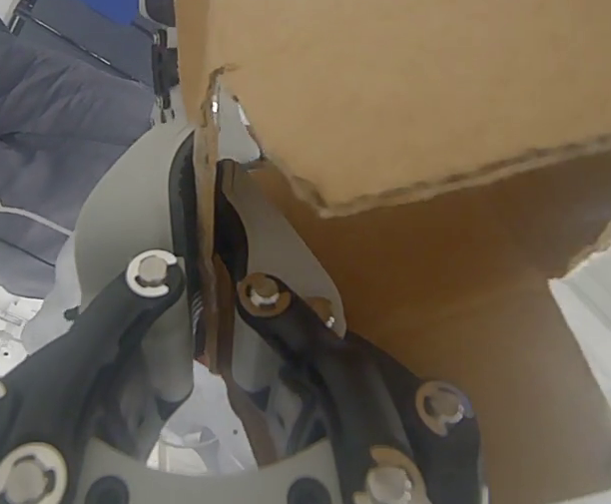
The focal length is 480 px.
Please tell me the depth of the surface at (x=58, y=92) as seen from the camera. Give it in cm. The depth is 71.4 centimetres.
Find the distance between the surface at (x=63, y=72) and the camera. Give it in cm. I'd estimate 72.7 centimetres.
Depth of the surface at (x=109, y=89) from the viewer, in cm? Roughly 77.9 centimetres.
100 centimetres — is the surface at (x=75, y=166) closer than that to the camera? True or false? true
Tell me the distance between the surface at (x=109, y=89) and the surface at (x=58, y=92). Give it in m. Around 0.094 metres.
